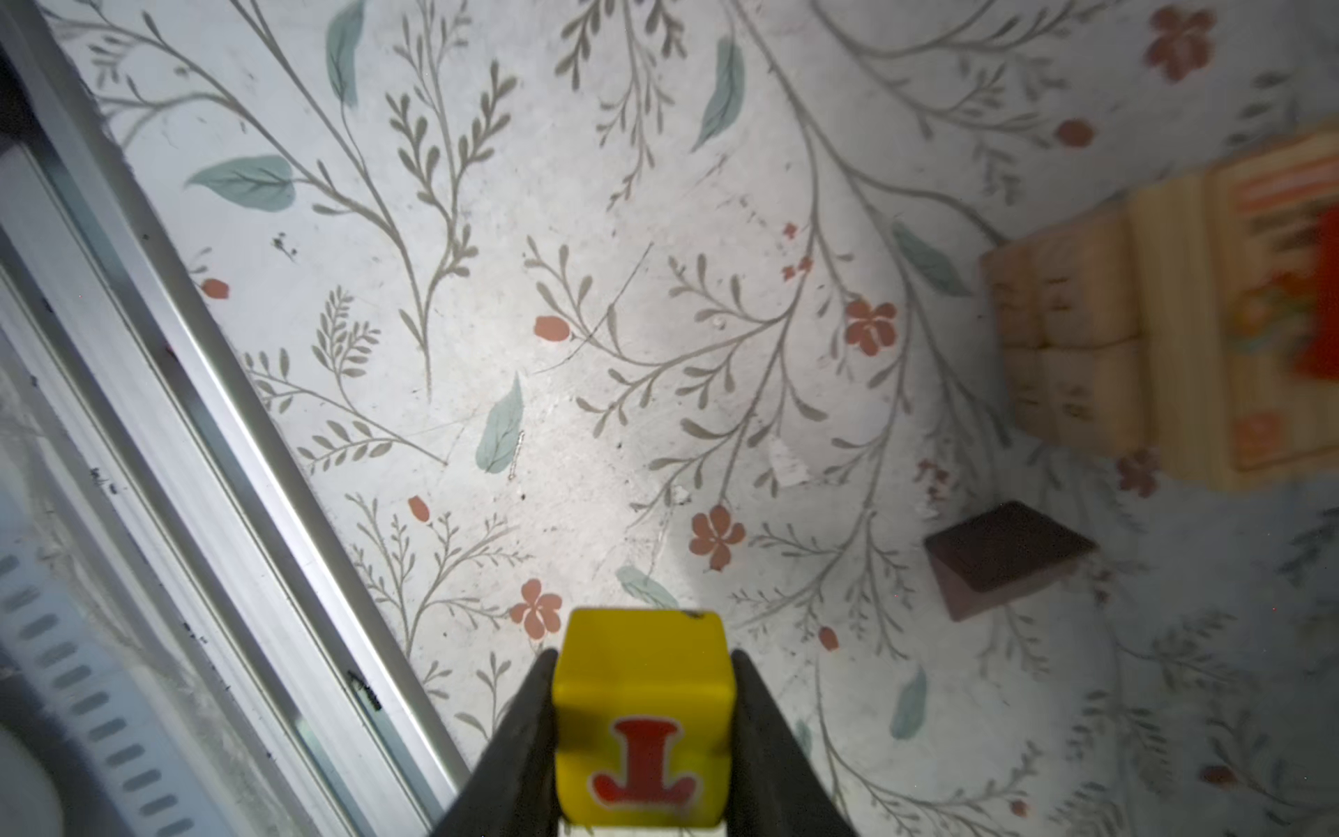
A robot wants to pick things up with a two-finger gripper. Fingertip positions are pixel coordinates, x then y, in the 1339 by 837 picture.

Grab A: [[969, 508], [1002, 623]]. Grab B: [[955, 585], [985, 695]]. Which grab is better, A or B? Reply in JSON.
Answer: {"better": "A", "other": "finger_hits_object"}

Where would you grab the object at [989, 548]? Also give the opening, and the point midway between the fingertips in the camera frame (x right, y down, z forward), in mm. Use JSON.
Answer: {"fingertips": [[864, 600], [1119, 511]], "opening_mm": 73, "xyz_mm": [99, 40, 136]}

